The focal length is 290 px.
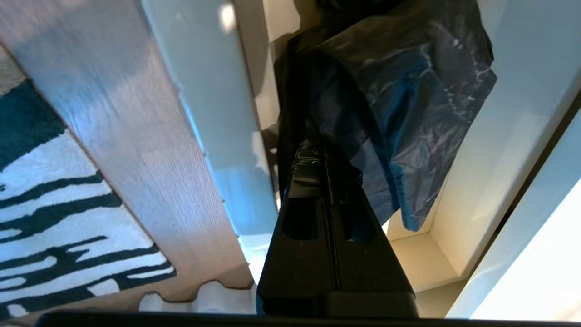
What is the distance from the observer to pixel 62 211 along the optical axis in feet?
1.949

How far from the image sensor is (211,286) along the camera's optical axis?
0.875 m

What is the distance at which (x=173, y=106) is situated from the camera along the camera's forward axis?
0.513 metres

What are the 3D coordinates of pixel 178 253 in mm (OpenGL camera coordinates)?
(-297, -233, -764)

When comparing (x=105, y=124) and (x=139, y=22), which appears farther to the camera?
(x=105, y=124)

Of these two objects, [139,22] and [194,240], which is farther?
[194,240]

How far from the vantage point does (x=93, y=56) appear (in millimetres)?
435

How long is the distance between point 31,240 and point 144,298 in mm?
345

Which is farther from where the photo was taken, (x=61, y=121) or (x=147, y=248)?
(x=147, y=248)

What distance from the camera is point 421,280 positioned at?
0.338 m

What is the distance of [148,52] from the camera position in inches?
17.64

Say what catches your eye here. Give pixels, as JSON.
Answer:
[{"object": "umbrella fabric", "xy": [408, 91]}, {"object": "drawer wall", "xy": [494, 159]}]

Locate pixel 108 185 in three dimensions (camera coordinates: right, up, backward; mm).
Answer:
(-369, -42, -584)

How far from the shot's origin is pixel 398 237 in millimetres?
382

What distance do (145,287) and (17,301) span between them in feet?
0.961

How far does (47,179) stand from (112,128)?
0.171 metres

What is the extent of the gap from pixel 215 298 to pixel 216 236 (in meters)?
0.237

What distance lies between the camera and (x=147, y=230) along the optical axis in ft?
2.256
